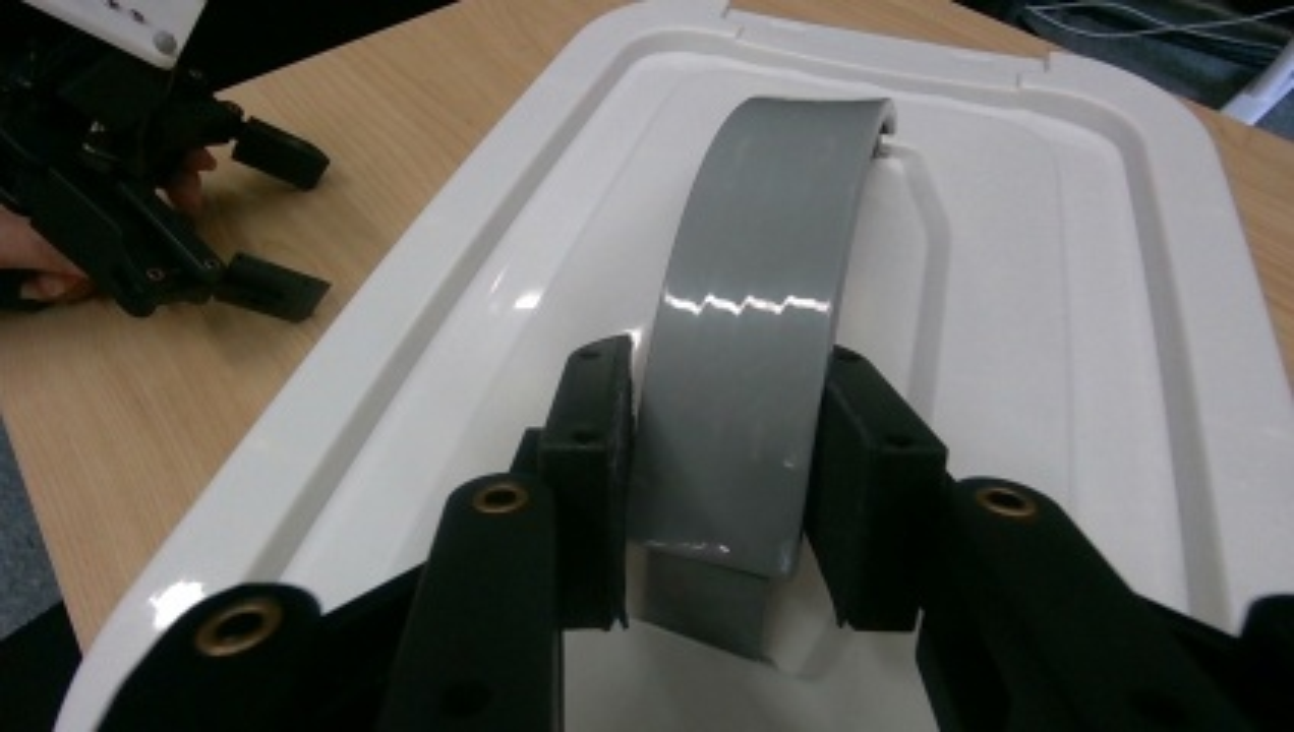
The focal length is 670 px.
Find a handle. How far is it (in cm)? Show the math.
Pixel: (755, 367)
Endpoints: (650, 346), (821, 380)
Size in the image = sqrt((821 - 650)^2 + (380 - 346)^2) = 174 px
True size ≈ 2.0 cm
Distance = focal length * true size / size in the image = 670 * 2.0 / 174 = 7.7 cm
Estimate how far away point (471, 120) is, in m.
0.391
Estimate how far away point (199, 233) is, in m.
0.337
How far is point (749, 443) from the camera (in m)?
0.075
